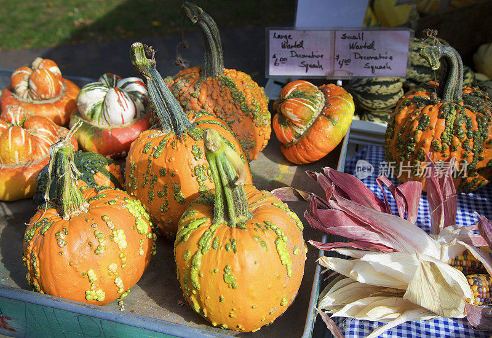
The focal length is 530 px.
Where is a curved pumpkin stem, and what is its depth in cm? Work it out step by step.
Position in the image: (65, 177)
Endpoints: (61, 138), (69, 218)
Size in the image = sqrt((69 - 61)^2 + (218 - 138)^2) = 80 px
Actual size ≈ 11.0 cm
Distance = focal length * actual size / size in the image = 530 * 11.0 / 80 = 72.9 cm
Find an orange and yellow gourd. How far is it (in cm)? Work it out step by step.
Position in the image: (171, 153)
Endpoints: (141, 44), (174, 232)
Size in the image = sqrt((174 - 141)^2 + (232 - 44)^2) = 191 px
Actual size ≈ 29.4 cm
Distance = focal length * actual size / size in the image = 530 * 29.4 / 191 = 81.6 cm
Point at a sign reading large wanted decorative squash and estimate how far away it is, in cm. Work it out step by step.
Position in the image: (337, 52)
Endpoints: (267, 53), (407, 51)
Size in the image = sqrt((407 - 267)^2 + (53 - 51)^2) = 140 px
Actual size ≈ 28.5 cm
Distance = focal length * actual size / size in the image = 530 * 28.5 / 140 = 107.9 cm
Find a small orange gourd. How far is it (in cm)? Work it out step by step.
Position in the image: (85, 238)
Endpoints: (56, 144), (105, 303)
Size in the image = sqrt((105 - 56)^2 + (303 - 144)^2) = 166 px
Actual size ≈ 23.5 cm
Distance = focal length * actual size / size in the image = 530 * 23.5 / 166 = 75.0 cm
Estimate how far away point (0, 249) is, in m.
0.903
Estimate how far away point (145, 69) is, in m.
0.765
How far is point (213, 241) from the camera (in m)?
0.696
